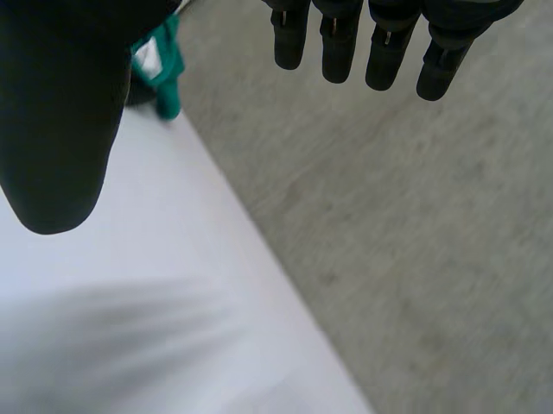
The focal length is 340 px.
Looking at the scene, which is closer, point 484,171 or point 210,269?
point 210,269

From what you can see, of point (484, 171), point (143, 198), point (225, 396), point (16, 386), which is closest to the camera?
point (16, 386)

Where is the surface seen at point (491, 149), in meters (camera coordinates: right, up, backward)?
(0.378, 0.095, -0.586)

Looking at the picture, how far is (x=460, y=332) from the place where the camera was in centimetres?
56.1

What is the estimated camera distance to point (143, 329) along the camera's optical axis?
10.95 inches

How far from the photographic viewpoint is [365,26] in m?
0.706

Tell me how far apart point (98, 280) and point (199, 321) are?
11.2 cm

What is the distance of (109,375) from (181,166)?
0.411m

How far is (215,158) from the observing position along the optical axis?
796 millimetres

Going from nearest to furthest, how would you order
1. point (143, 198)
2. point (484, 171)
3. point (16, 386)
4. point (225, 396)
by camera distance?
1. point (16, 386)
2. point (225, 396)
3. point (143, 198)
4. point (484, 171)

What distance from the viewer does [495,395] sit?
0.531m

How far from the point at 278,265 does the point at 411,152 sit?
337 mm

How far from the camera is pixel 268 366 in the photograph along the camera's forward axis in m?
0.397

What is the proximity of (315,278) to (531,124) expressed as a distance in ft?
1.512

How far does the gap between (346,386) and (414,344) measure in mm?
139

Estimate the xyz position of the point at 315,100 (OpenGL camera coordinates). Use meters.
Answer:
(0.090, 0.221, -0.724)

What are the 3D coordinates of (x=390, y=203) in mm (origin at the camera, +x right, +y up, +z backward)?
(219, 2, -635)

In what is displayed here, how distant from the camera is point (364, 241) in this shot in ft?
2.108

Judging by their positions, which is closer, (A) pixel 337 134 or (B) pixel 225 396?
(B) pixel 225 396

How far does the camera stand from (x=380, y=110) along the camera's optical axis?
66.9 cm

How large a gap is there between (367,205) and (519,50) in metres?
0.378

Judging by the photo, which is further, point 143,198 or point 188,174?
point 188,174

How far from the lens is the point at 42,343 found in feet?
0.677
